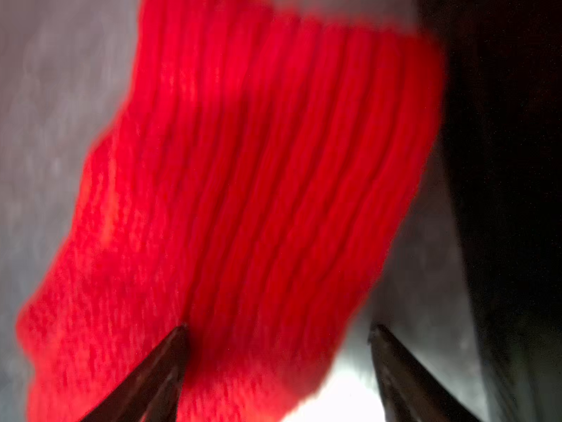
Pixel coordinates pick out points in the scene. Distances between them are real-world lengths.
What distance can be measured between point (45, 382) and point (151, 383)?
11.2 cm

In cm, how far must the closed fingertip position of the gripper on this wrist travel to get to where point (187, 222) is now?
6.1

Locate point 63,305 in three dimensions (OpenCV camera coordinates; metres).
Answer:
(-0.116, 0.047, 0.124)

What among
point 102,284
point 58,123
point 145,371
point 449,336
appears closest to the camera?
point 145,371

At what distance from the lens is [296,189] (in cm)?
9.4

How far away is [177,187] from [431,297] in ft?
0.37

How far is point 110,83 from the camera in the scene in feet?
0.43

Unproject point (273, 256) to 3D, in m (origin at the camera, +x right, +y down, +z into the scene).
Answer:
(-0.003, 0.017, 0.098)

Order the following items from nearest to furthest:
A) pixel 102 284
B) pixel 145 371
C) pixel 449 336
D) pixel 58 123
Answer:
pixel 145 371 → pixel 449 336 → pixel 102 284 → pixel 58 123

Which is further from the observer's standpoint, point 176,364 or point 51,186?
point 51,186

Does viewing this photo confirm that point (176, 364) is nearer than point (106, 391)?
Yes

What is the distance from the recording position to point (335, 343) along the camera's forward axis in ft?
0.33

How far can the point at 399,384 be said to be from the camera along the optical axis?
0.07 meters

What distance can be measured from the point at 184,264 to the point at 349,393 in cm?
8.8

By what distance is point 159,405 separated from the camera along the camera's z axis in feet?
0.26

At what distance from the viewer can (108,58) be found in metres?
0.13

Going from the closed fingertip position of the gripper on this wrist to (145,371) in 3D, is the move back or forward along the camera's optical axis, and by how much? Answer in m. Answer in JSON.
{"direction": "back", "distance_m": 0.025}

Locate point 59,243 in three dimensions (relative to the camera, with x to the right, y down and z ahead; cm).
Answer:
(-13.7, 1.8, 14.4)

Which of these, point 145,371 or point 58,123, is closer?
point 145,371

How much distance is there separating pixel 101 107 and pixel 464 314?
0.656 feet

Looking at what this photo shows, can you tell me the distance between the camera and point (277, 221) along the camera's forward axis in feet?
0.32

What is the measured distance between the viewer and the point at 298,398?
4.07 inches

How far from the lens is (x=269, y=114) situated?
9.2 cm

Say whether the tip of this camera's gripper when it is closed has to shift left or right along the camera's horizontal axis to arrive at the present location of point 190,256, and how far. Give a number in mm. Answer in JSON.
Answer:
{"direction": "left", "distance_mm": 40}

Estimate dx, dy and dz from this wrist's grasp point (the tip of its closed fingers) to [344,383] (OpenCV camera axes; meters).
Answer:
(0.028, 0.019, 0.007)

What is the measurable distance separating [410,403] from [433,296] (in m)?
0.04

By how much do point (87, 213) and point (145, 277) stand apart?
4.5 centimetres
